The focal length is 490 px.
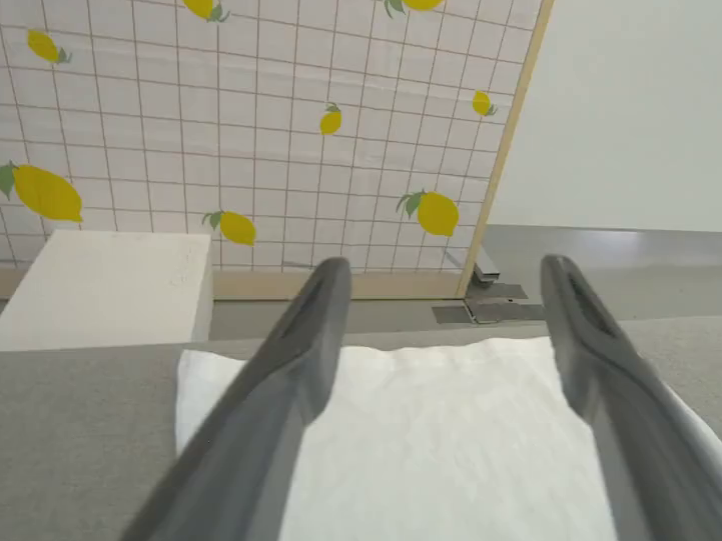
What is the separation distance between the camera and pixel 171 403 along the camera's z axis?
31.0 cm

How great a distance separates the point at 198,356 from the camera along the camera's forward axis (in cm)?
34.0

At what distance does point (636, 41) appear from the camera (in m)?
0.920

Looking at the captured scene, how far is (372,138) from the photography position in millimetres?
773

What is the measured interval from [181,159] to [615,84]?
865 millimetres

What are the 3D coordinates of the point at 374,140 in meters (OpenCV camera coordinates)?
(0.019, -0.208, 0.775)

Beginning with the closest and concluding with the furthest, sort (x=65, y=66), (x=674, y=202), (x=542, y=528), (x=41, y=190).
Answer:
(x=542, y=528), (x=65, y=66), (x=41, y=190), (x=674, y=202)

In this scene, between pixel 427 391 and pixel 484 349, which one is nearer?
pixel 427 391

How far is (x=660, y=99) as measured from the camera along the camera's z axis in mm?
1008

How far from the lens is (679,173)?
114.1cm

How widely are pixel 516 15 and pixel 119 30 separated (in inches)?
21.24

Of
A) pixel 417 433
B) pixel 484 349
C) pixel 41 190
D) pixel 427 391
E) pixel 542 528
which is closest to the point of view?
pixel 542 528

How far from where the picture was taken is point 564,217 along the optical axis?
3.829 ft

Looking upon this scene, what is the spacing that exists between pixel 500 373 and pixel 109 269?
0.605 m

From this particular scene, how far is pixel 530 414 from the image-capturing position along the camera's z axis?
327mm

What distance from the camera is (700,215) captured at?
123.6 centimetres

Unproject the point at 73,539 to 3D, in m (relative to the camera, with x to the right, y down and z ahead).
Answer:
(-0.128, 0.120, 0.239)

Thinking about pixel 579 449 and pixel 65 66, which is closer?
pixel 579 449

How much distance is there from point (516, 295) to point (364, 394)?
794 millimetres

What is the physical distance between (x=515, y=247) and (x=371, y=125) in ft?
2.006

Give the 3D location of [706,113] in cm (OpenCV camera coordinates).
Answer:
(81.5, -37.2, 104.8)

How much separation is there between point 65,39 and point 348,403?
2.002 feet

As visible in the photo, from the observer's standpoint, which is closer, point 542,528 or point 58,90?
point 542,528
